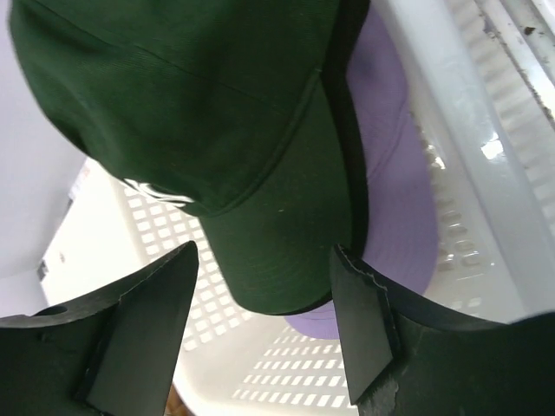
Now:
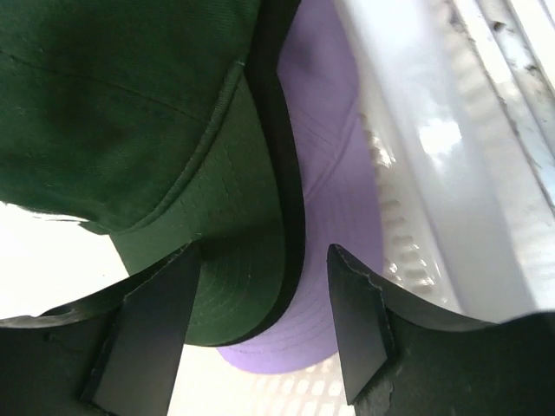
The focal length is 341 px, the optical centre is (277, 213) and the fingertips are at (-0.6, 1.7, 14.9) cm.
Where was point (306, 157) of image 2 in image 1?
[368, 145]
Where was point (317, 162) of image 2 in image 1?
[377, 149]
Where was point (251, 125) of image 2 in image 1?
[325, 119]
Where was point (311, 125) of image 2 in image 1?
[372, 120]
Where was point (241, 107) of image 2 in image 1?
[317, 105]
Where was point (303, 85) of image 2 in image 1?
[364, 88]
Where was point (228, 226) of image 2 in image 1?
[304, 203]
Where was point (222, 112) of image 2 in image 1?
[303, 108]
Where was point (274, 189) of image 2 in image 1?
[343, 170]
